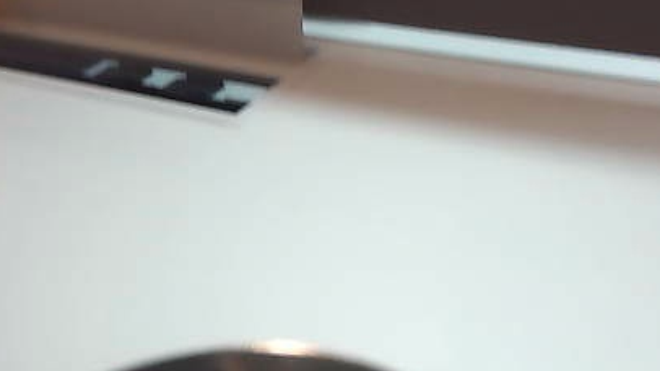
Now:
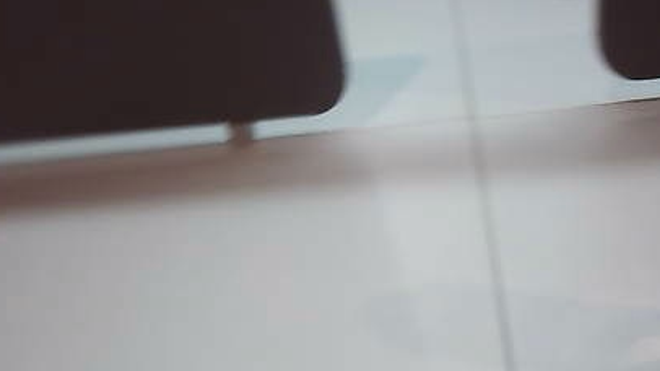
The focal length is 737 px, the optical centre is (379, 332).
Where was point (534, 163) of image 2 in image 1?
out of view
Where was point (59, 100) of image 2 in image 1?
out of view
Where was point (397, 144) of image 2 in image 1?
out of view
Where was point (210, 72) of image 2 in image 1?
out of view
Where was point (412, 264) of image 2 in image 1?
out of view
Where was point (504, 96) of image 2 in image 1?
out of view
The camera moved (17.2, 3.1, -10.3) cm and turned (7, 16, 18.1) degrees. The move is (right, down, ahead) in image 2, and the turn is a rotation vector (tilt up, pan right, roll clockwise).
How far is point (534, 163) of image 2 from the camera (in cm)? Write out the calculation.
Same point in image 1: out of view, so can't triangulate
Estimated depth ≈ 54.9 cm
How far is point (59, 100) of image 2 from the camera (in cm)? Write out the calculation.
Same point in image 1: out of view, so can't triangulate
Estimated depth ≈ 61.0 cm
